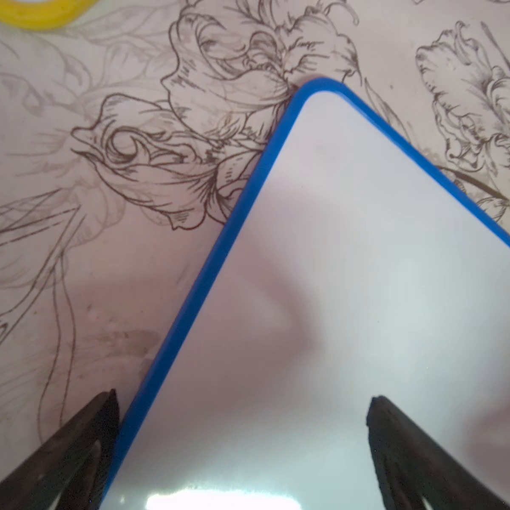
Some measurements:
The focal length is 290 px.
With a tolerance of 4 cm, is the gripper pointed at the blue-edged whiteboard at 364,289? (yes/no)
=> no
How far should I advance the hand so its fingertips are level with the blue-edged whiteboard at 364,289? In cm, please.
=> 4.7
